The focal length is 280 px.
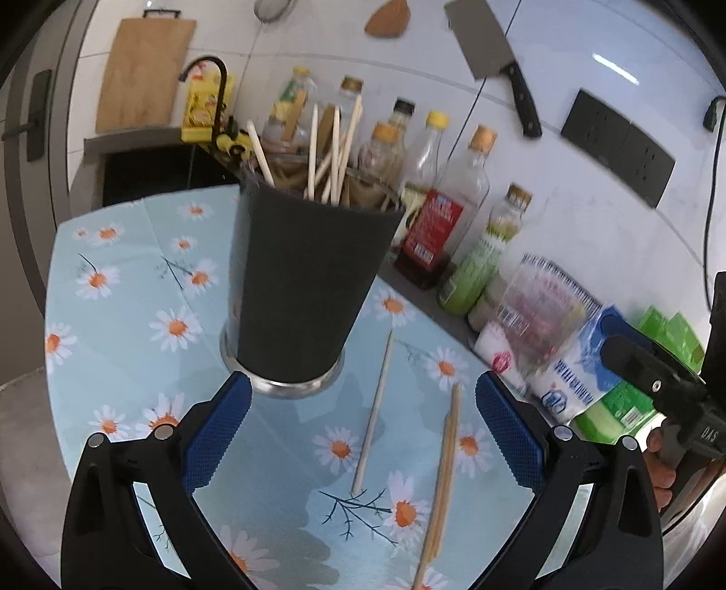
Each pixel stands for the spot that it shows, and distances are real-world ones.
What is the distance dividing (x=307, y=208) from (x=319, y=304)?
0.063m

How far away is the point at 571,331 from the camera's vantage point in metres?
0.252

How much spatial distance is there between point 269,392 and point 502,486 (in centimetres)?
23.7

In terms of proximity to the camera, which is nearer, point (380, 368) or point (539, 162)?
point (380, 368)

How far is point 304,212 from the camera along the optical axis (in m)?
0.128

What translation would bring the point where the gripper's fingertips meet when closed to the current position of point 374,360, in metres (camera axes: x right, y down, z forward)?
(0.012, 0.031, 0.149)

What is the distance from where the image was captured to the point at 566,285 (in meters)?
0.254

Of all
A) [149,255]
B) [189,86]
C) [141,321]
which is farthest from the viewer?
[189,86]

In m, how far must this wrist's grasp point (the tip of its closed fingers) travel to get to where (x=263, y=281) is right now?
0.075

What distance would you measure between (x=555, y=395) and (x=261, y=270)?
1.200ft

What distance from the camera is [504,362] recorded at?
1.023ft

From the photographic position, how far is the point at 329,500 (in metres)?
0.158

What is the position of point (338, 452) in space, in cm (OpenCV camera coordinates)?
(-1.9, 12.1, 19.2)

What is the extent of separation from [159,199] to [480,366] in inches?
21.73

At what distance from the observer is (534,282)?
0.926 feet

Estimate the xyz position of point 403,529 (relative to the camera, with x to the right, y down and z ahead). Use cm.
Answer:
(3.0, 17.5, 15.3)

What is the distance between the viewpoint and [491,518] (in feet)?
0.559

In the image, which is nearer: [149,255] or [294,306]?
[294,306]

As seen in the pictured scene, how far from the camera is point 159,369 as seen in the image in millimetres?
181

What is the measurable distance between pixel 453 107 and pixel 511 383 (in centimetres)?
41.0

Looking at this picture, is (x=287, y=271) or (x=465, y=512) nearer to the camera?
(x=287, y=271)

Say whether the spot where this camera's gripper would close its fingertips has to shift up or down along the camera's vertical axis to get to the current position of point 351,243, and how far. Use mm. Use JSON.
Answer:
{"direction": "up", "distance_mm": 62}

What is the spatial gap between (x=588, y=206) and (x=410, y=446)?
1.208 ft

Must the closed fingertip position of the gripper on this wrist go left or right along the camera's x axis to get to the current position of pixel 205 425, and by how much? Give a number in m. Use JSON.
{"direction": "left", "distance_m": 0.049}

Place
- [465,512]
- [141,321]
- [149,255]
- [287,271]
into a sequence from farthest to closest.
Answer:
[149,255] → [141,321] → [465,512] → [287,271]

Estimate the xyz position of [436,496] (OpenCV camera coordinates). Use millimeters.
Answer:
(60, 164, 180)

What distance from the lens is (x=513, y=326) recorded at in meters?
0.302
